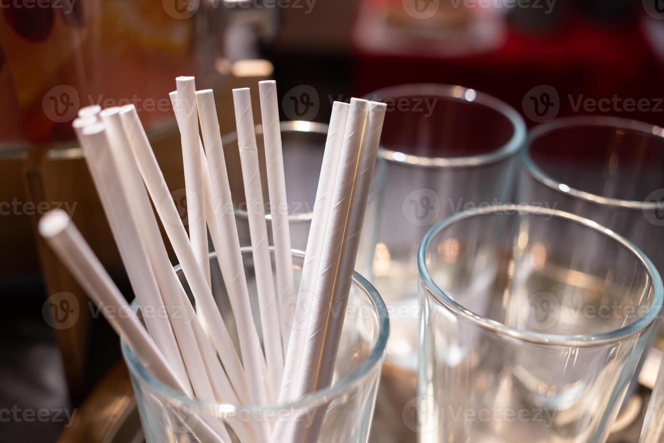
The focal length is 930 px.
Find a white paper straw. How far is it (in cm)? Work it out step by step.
Location: (230, 246)
Edge pixels: (201, 91), (259, 402)
Size in pixels = sqrt((259 - 201)^2 + (402 - 91)^2) = 316 px
Real size: about 10.6 cm
Depth = focal length * real size / size in pixels = 930 * 10.6 / 316 = 31.2 cm
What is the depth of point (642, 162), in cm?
46.4
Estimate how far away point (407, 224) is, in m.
0.45
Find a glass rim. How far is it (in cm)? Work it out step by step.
Location: (305, 400)
Edge pixels: (134, 376), (387, 338)
Size in pixels = sqrt((387 - 134)^2 + (376 - 338)^2) = 256 px
Real size: about 7.8 cm
Depth = focal length * real size / size in pixels = 930 * 7.8 / 256 = 28.3 cm
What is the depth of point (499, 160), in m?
0.42
